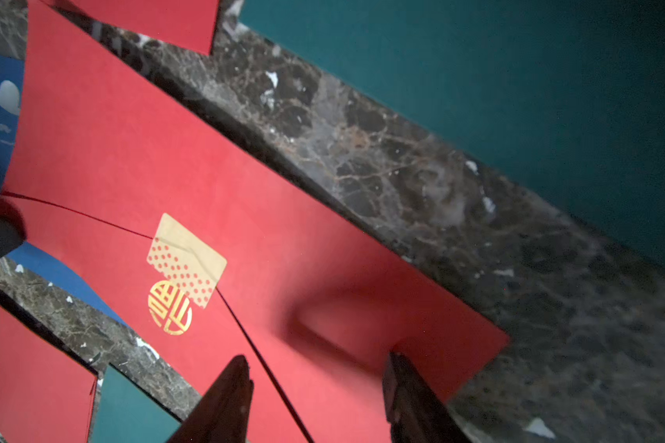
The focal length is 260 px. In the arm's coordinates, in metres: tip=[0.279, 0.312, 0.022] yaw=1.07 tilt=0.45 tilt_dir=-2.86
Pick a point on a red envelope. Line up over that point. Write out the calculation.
Red envelope: pixel (30, 388)
Where the gripper would land: (323, 350)
Gap right in the picture ~ -0.211 m
Gap up in the picture ~ -0.075 m
Picture right, in the arm's axes = (cos(yaw), sin(yaw)) = (cos(1.07), sin(1.07)) = (0.480, 0.877)
Picture up, in the arm's axes = (-sin(yaw), cos(yaw)) = (-0.877, 0.480)
Move = gap right * picture right + gap up * picture up = -0.211 * (0.480, 0.877) + (-0.075) * (-0.877, 0.480) = (-0.036, -0.221) m
New position = tip + move = (0.279, 0.312) + (-0.036, -0.221) = (0.243, 0.091) m
Length of the move = sqrt((-0.036)**2 + (-0.221)**2) = 0.224 m
Lined up to begin with (within 0.02 m)? 0.224 >= 0.02, so no
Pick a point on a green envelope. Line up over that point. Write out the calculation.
Green envelope: pixel (132, 419)
Where the gripper would land: (323, 350)
Gap right in the picture ~ -0.116 m
Gap up in the picture ~ -0.069 m
Picture right, in the arm's axes = (cos(yaw), sin(yaw)) = (cos(1.07), sin(1.07)) = (0.480, 0.877)
Picture up, in the arm's axes = (-sin(yaw), cos(yaw)) = (-0.877, 0.480)
Move = gap right * picture right + gap up * picture up = -0.116 * (0.480, 0.877) + (-0.069) * (-0.877, 0.480) = (0.005, -0.135) m
New position = tip + move = (0.279, 0.312) + (0.005, -0.135) = (0.284, 0.177) m
Length of the move = sqrt(0.005**2 + (-0.135)**2) = 0.135 m
Lined up to begin with (within 0.02 m)? 0.135 >= 0.02, so no
